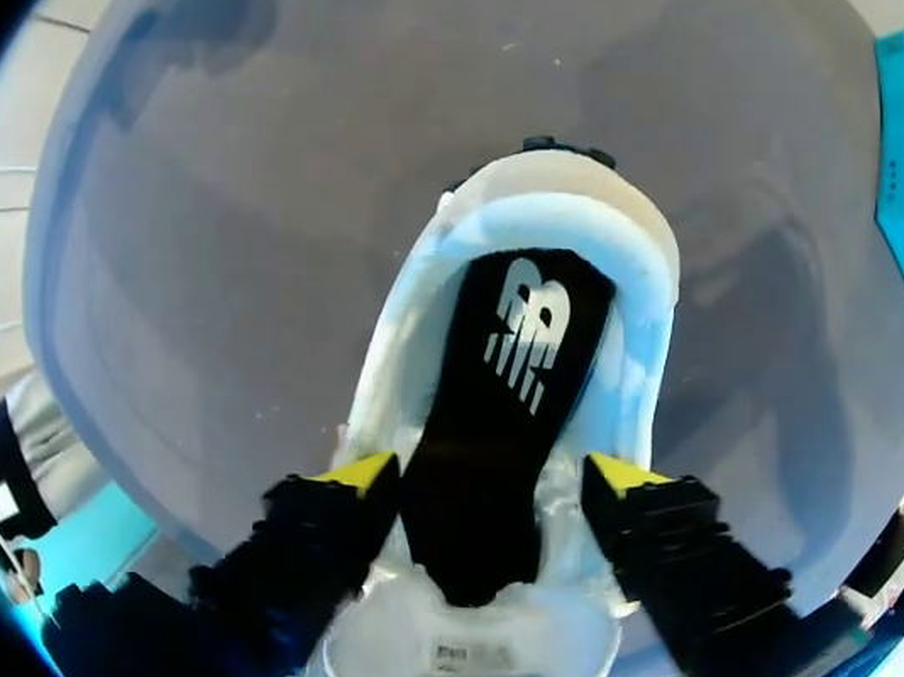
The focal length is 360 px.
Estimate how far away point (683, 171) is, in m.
0.163
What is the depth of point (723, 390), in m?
0.190
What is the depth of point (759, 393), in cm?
19.2
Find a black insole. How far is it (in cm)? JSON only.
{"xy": [530, 313], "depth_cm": 13.6}
